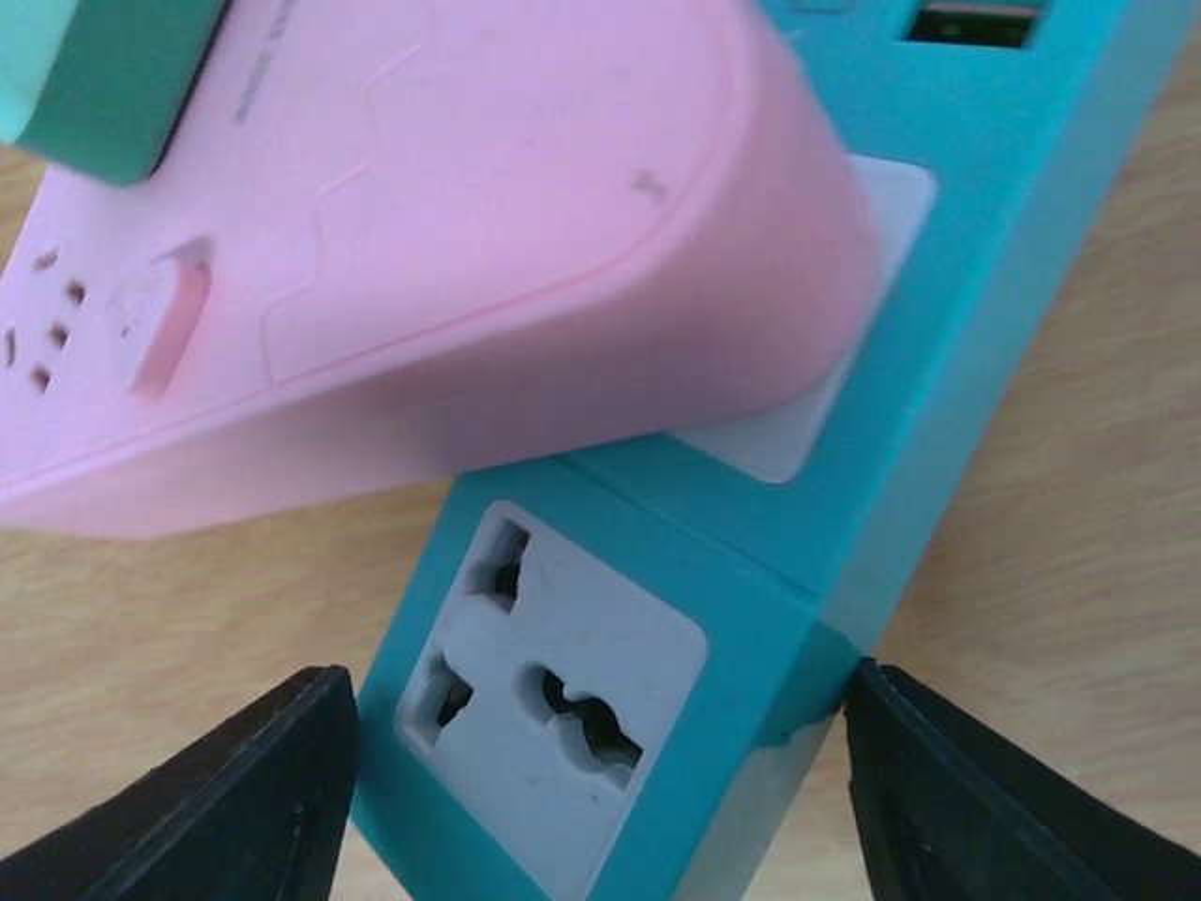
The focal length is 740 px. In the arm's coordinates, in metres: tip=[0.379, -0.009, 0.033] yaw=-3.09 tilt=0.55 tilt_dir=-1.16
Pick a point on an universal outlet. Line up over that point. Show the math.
Universal outlet: pixel (545, 706)
Spot straight below the gripper: (600, 706)
Offset right in the image: about -0.005 m
Offset up in the image: about 0.003 m
Image right, in the arm's axes = (cos(yaw), sin(yaw)) = (cos(-3.09), sin(-3.09)) = (-0.999, -0.052)
Image up, in the arm's axes = (-sin(yaw), cos(yaw)) = (0.052, -0.999)
Move = offset right * image right + offset up * image up = -0.005 * (-0.999, -0.052) + 0.003 * (0.052, -0.999) = (0.005, -0.003) m
Goal = tip + move = (0.379, -0.009) + (0.005, -0.003) = (0.384, -0.012) m
Distance to move = sqrt(0.005^2 + (-0.003)^2) = 0.006 m
Lined up before the move (within 0.02 m)? 0.006 < 0.02, so yes
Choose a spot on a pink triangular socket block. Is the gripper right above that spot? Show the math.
Pink triangular socket block: pixel (432, 244)
Spot straight below the gripper: (600, 706)
Offset right in the image: about -0.005 m
Offset up in the image: about 0.047 m
Image right, in the arm's axes = (cos(yaw), sin(yaw)) = (cos(-3.09), sin(-3.09)) = (-0.999, -0.052)
Image up, in the arm's axes = (-sin(yaw), cos(yaw)) = (0.052, -0.999)
Move = offset right * image right + offset up * image up = -0.005 * (-0.999, -0.052) + 0.047 * (0.052, -0.999) = (0.007, -0.047) m
Goal = tip + move = (0.379, -0.009) + (0.007, -0.047) = (0.386, -0.056) m
Distance to move = sqrt(0.007^2 + (-0.047)^2) = 0.048 m
Lined up (within 0.02 m)? 0.048 >= 0.02, so no
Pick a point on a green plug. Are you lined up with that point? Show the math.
Green plug: pixel (85, 76)
Spot straight below the gripper: (600, 706)
Offset right in the image: about -0.045 m
Offset up in the image: about 0.070 m
Image right, in the arm's axes = (cos(yaw), sin(yaw)) = (cos(-3.09), sin(-3.09)) = (-0.999, -0.052)
Image up, in the arm's axes = (-sin(yaw), cos(yaw)) = (0.052, -0.999)
Move = offset right * image right + offset up * image up = -0.045 * (-0.999, -0.052) + 0.070 * (0.052, -0.999) = (0.049, -0.068) m
Goal = tip + move = (0.379, -0.009) + (0.049, -0.068) = (0.428, -0.077) m
Distance to move = sqrt(0.049^2 + (-0.068)^2) = 0.084 m
Lined up (within 0.02 m)? 0.084 >= 0.02, so no
